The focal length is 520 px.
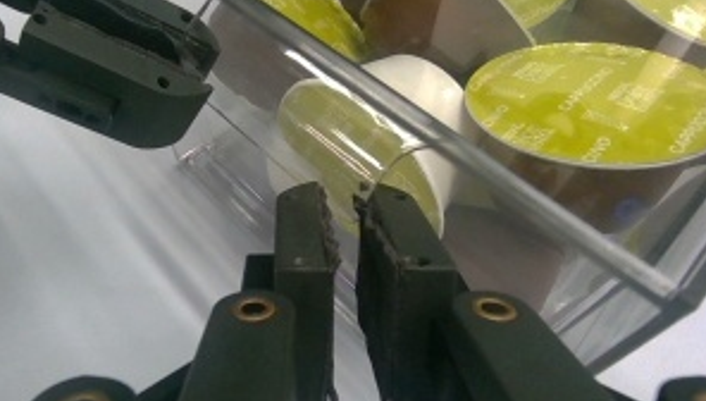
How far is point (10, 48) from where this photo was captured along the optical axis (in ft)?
0.308

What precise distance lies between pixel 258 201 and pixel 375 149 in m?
0.116

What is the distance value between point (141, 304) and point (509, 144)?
0.467 feet

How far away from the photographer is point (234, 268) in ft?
0.628

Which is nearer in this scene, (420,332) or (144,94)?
(420,332)

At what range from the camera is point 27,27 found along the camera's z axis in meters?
0.092

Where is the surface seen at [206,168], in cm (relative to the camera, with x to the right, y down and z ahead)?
(-6.3, -1.4, 21.6)

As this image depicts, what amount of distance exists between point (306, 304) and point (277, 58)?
0.188 ft

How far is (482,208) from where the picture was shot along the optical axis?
3.64 inches

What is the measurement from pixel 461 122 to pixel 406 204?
0.93 inches

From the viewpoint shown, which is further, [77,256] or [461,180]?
[77,256]

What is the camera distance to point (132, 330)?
6.89 inches

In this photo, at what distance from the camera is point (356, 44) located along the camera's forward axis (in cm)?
15.0

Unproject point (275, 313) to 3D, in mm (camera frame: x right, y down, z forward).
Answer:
(-10, 14, 65)

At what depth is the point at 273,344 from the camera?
60 mm

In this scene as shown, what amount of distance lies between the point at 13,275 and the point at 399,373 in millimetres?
172

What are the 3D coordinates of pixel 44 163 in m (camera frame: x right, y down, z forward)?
(-0.135, -0.016, 0.212)

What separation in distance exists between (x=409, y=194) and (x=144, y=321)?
12.6 cm

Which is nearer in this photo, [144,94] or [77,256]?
[144,94]

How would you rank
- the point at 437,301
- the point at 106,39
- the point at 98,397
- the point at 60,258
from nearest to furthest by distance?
the point at 98,397, the point at 437,301, the point at 106,39, the point at 60,258

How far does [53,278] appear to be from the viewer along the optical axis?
0.601 ft

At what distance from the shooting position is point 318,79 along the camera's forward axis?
103 millimetres

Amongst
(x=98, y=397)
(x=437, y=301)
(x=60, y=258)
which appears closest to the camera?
(x=98, y=397)
